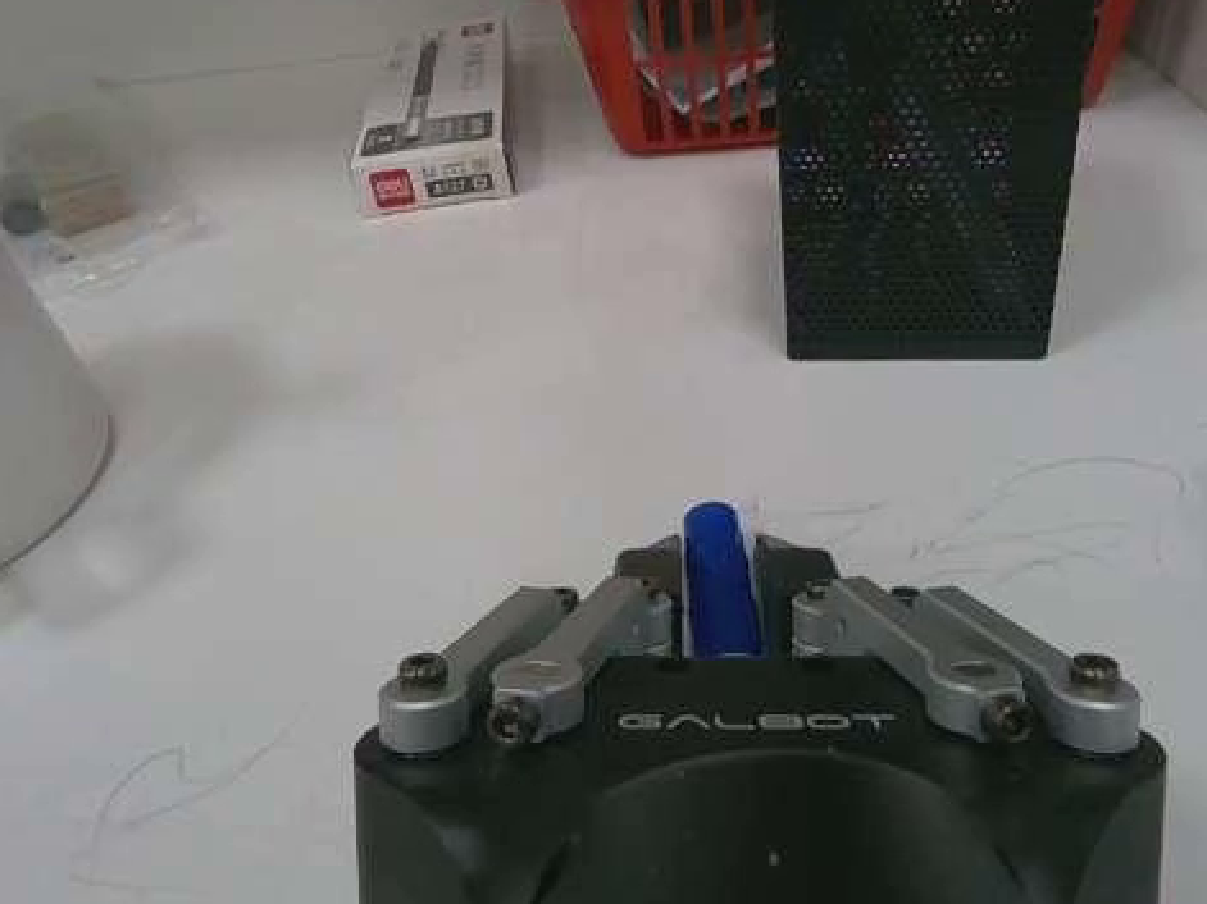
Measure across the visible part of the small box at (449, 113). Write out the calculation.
Real size: about 5.5 cm
Edges: (363, 126), (503, 106)
Size in pixels = sqrt((503 - 363)^2 + (126 - 106)^2) = 141 px
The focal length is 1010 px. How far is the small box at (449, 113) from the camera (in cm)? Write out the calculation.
Depth = focal length * real size / size in pixels = 1010 * 5.5 / 141 = 39.4 cm
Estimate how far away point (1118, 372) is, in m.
0.267
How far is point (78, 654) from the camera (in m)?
0.222
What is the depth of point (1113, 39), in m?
0.375
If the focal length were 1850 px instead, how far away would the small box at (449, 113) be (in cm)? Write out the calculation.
Depth = focal length * real size / size in pixels = 1850 * 5.5 / 141 = 72.2 cm
